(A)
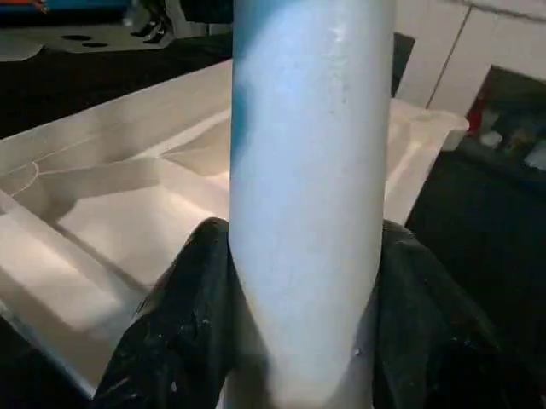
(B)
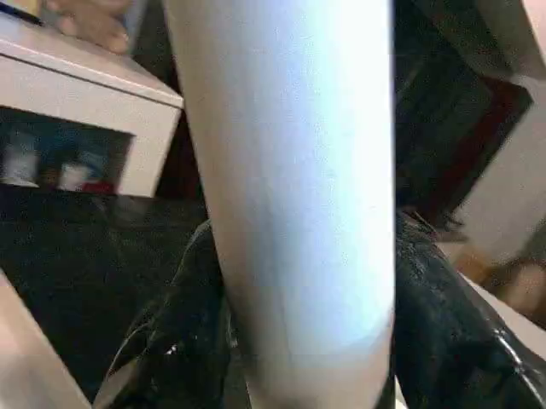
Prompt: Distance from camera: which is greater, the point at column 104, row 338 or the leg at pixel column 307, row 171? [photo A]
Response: point at column 104, row 338

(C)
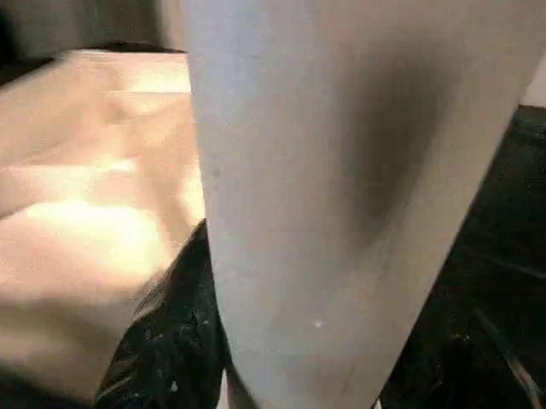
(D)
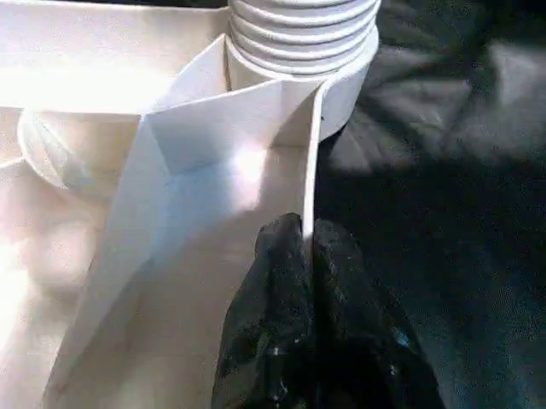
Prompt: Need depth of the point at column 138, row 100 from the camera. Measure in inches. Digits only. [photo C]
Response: 15.1

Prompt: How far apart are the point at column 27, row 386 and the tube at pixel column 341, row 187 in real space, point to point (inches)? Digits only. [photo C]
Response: 7.0

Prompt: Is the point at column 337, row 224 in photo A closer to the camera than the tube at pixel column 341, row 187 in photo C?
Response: No

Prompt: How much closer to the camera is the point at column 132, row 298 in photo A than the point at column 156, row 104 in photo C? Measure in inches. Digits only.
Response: 6.8

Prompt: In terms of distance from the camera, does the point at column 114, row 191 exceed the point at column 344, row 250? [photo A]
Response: Yes

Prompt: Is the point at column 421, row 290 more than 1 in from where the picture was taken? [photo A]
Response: Yes

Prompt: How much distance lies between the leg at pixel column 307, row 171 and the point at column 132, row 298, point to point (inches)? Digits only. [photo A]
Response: 6.6

